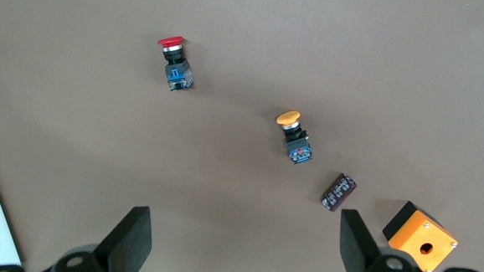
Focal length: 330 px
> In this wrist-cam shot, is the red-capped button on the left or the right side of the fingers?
left
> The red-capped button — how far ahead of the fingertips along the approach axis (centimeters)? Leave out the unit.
32.9
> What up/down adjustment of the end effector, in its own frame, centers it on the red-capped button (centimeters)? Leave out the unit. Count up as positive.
+10.8
